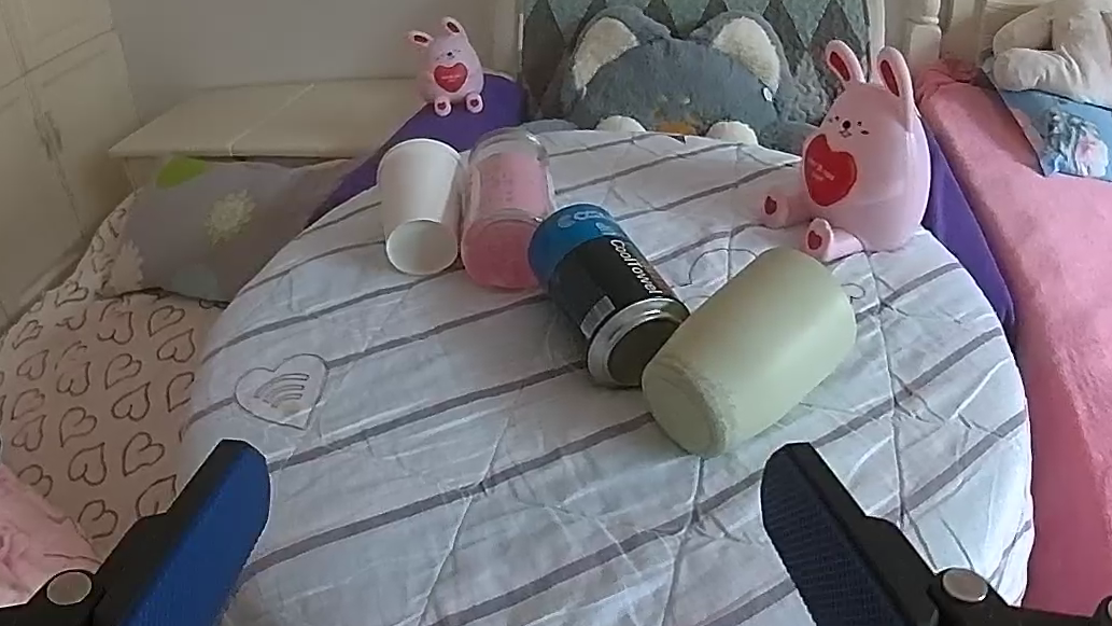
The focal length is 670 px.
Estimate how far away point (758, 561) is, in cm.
26.7
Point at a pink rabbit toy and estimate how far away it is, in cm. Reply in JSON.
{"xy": [860, 164], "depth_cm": 42.7}
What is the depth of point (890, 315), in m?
0.392
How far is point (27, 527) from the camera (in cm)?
59.7
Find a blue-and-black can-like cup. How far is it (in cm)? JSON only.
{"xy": [606, 304], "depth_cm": 35.4}
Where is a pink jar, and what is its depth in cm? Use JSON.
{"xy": [502, 210], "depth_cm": 43.7}
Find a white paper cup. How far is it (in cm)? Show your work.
Pixel: (417, 205)
Edges: (379, 206), (456, 210)
Apparent size = sqrt((456 - 379)^2 + (210 - 206)^2) = 77 px
True size: about 5.6 cm
Distance from the camera = focal length * true size / apparent size = 670 * 5.6 / 77 = 48.7 cm
